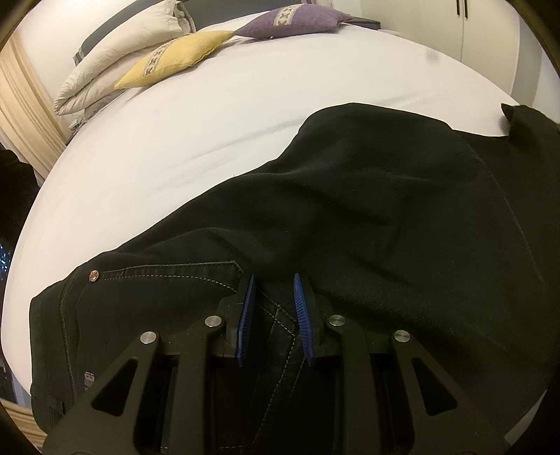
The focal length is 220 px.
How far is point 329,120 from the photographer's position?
0.538 ft

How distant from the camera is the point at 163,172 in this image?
0.232 metres

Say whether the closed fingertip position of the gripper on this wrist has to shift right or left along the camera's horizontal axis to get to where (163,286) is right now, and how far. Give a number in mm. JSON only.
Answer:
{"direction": "left", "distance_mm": 72}

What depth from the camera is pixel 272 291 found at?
4.58 inches

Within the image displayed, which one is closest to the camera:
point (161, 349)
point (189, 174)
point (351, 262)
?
point (161, 349)

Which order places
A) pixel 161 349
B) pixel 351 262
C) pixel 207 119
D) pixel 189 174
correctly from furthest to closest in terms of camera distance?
pixel 207 119, pixel 189 174, pixel 351 262, pixel 161 349

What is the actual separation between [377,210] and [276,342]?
0.096 m

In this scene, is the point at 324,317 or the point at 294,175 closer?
the point at 324,317

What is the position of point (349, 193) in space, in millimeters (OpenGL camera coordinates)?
(47, 23, -129)

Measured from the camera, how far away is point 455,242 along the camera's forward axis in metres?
0.099

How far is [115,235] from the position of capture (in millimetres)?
197

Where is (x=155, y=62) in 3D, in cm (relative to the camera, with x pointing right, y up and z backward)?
(-51.3, 72.1, -61.9)

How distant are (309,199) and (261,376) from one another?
107 millimetres

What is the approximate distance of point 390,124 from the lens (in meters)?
0.154

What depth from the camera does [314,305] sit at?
0.299 ft

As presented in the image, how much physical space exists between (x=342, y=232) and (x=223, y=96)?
334 mm

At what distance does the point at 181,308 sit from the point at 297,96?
0.294 m

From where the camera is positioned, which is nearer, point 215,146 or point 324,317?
point 324,317

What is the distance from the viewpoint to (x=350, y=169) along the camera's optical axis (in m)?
0.139

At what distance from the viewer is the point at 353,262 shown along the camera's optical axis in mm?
115

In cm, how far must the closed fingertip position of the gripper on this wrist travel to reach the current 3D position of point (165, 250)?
8.0

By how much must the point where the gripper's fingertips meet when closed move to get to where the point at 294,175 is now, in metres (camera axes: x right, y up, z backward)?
(0.014, 0.070, -0.010)

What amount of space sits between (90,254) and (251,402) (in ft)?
0.816

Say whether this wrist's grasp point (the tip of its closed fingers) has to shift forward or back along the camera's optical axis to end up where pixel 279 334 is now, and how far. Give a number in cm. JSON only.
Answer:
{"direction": "back", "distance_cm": 2.9}

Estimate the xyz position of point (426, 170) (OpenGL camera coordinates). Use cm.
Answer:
(11.3, 4.4, -12.8)

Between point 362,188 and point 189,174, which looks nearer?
point 362,188

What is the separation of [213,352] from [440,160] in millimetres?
191
